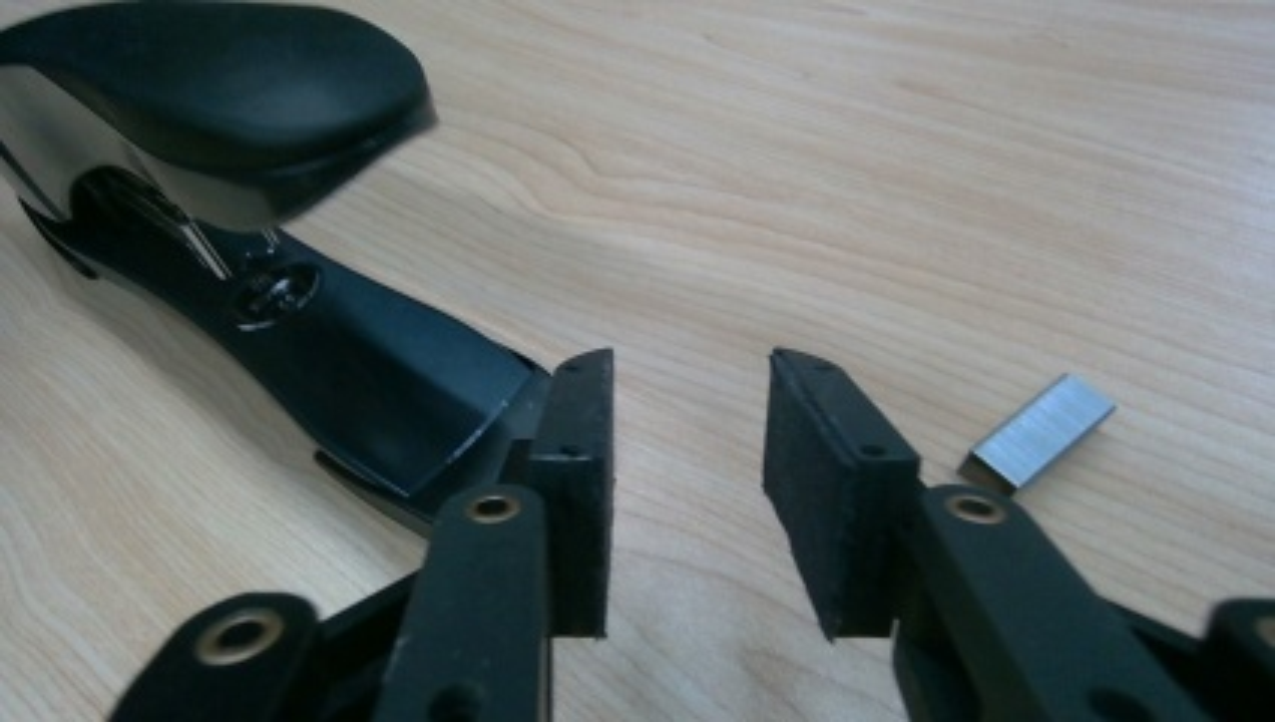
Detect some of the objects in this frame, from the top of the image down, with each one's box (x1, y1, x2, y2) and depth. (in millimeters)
1. black stapler: [0, 3, 550, 526], 91 mm
2. silver staple strip: [959, 373, 1116, 493], 143 mm

